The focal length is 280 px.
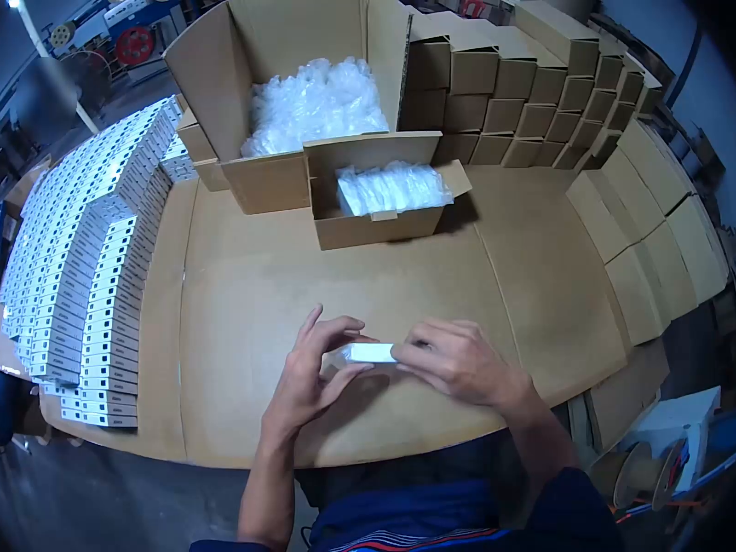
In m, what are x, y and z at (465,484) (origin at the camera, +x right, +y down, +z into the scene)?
(0.175, 0.351, 0.364)

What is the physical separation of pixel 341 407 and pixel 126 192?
57.2cm

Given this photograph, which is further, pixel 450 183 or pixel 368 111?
pixel 368 111

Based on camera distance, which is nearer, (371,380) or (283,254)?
(371,380)

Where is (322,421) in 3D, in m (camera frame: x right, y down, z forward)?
(-0.066, 0.222, 0.388)

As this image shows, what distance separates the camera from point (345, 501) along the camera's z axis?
0.391 metres

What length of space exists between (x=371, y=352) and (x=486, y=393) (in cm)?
13.5

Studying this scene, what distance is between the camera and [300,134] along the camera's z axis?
46.2 centimetres

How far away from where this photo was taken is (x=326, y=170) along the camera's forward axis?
466 millimetres

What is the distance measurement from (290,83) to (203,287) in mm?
490

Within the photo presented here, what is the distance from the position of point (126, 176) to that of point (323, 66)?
0.482m

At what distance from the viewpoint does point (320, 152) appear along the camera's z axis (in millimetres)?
457

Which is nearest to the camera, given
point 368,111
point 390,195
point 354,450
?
point 354,450

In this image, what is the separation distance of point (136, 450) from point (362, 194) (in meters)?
0.634

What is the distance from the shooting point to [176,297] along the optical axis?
45.9cm

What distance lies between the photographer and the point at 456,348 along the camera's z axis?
10.04 inches

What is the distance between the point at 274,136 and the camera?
0.479 metres

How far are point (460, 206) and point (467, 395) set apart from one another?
417 millimetres

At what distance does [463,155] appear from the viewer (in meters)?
0.582

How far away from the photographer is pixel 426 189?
1.475 feet

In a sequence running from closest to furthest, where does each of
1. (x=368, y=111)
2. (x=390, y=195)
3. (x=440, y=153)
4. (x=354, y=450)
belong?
(x=354, y=450), (x=390, y=195), (x=368, y=111), (x=440, y=153)

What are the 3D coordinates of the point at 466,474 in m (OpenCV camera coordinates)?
(0.173, 0.331, 0.369)
